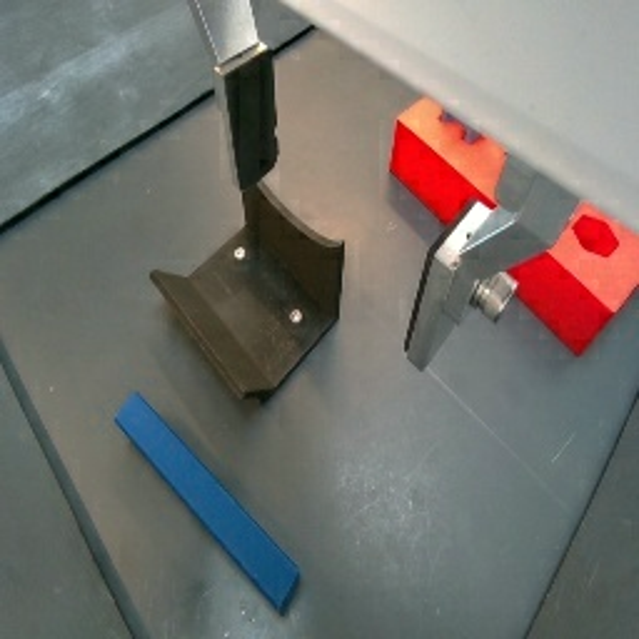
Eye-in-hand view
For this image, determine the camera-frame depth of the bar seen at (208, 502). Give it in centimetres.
24.7 cm
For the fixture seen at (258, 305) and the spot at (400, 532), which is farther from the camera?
the fixture seen at (258, 305)
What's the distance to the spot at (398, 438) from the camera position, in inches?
11.8 in
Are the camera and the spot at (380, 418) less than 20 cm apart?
no
